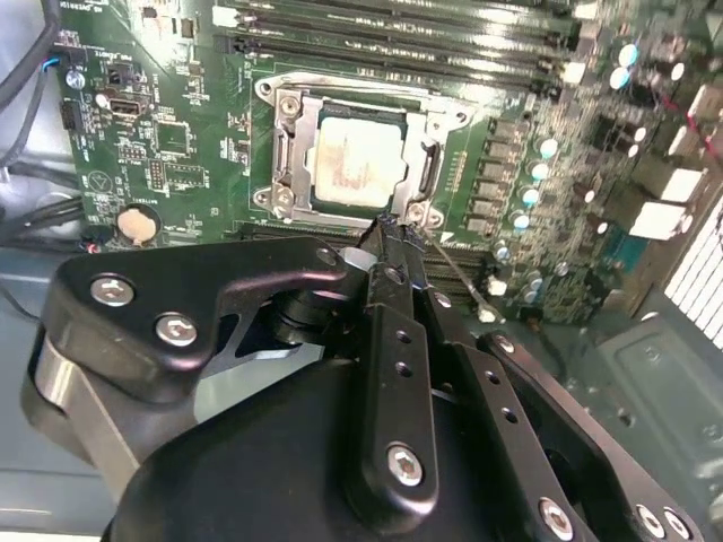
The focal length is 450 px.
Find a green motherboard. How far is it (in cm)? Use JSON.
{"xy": [495, 123], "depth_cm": 21.5}
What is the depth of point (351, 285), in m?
0.118
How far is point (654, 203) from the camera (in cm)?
21.2
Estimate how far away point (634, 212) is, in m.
0.218
